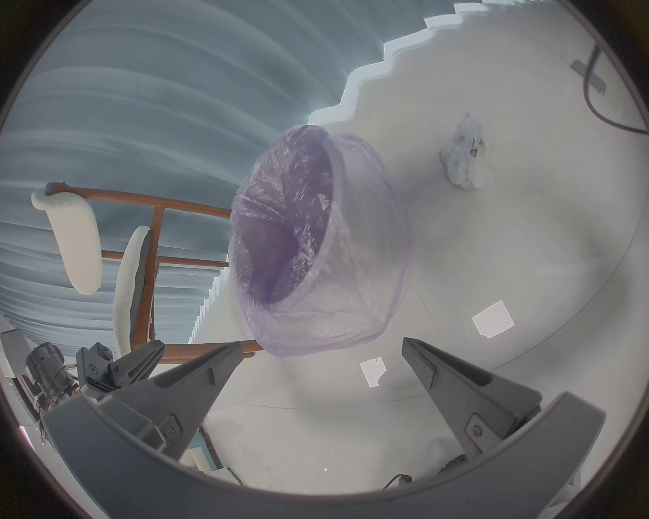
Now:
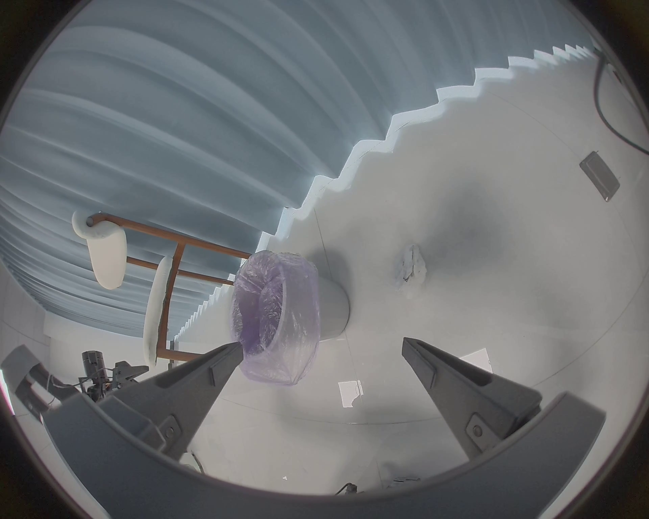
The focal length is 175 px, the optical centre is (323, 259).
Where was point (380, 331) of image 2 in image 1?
[452, 244]
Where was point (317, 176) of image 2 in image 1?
[313, 112]
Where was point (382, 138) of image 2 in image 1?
[380, 60]
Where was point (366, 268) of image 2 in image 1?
[407, 175]
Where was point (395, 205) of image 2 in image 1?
[417, 108]
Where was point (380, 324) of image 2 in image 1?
[450, 234]
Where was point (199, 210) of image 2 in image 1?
[179, 175]
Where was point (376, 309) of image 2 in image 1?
[436, 217]
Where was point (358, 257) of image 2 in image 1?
[391, 168]
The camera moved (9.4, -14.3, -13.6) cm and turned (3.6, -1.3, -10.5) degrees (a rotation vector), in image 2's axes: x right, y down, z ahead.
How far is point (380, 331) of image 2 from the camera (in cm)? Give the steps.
Same point in image 1: (452, 244)
Lens distortion: too large to triangulate
Depth ≈ 39.4 cm
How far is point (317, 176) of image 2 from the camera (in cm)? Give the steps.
Same point in image 1: (313, 112)
Lens distortion: too large to triangulate
Depth ≈ 65.3 cm
